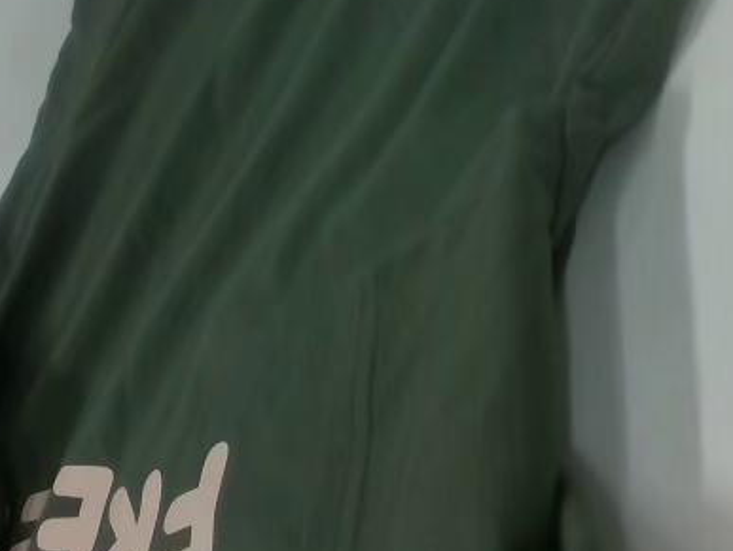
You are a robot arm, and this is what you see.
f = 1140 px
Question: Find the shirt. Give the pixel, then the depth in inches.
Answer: x=324, y=226, 15.2 inches

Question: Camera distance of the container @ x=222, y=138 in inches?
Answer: not in this picture

